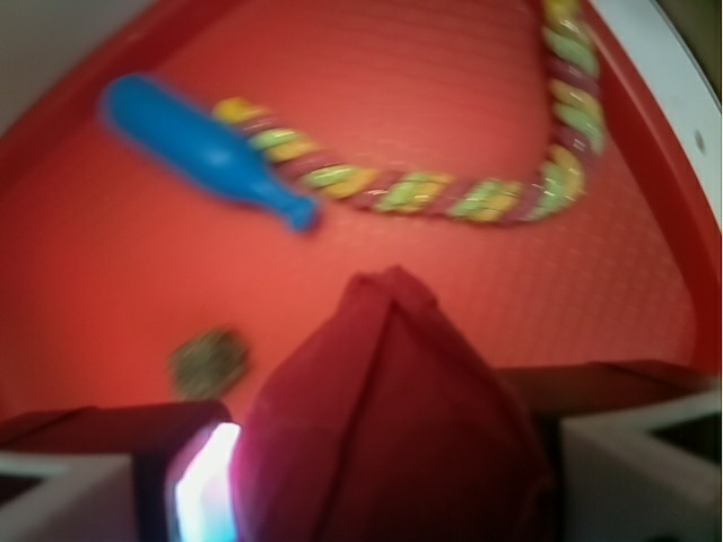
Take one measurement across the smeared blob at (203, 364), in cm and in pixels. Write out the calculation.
Physical size ≈ 3.5 cm
Endpoints: (168, 367), (247, 361)
Size in the image = √((247 − 168)² + (367 − 361)²) = 79 px
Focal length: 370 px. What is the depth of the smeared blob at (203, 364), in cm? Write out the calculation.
Depth = focal length × physical size ÷ size in the image = 370 × 3.5 ÷ 79 = 16.4 cm
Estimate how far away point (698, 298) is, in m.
0.155
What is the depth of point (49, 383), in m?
0.209
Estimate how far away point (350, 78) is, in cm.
17.2
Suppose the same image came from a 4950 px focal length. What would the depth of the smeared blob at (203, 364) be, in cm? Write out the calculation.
Depth = focal length × physical size ÷ size in the image = 4950 × 3.5 ÷ 79 = 219.3 cm
